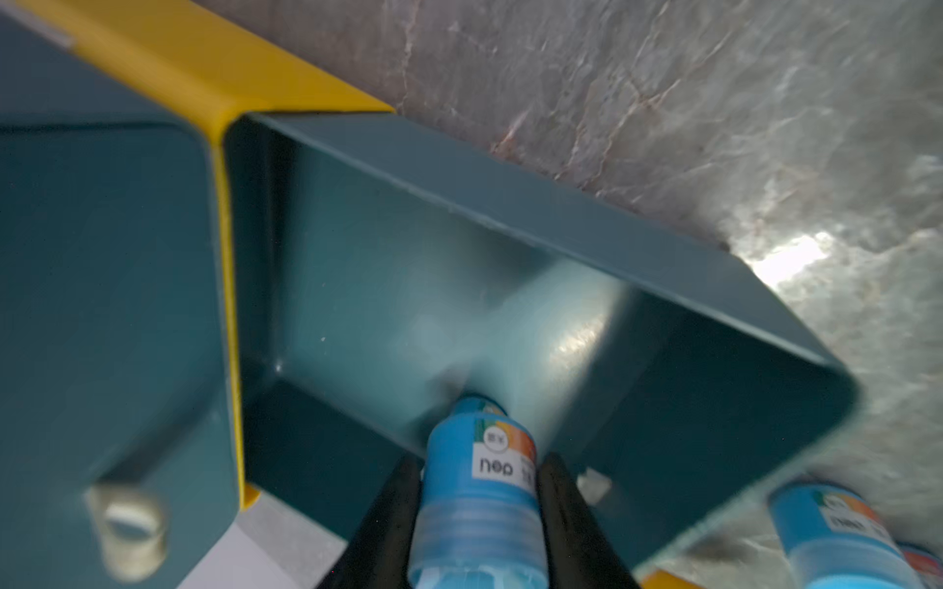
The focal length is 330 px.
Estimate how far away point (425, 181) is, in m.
0.076
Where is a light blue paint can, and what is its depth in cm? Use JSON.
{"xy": [479, 528], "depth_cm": 6.1}
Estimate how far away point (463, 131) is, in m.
0.128
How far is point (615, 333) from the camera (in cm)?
13.9
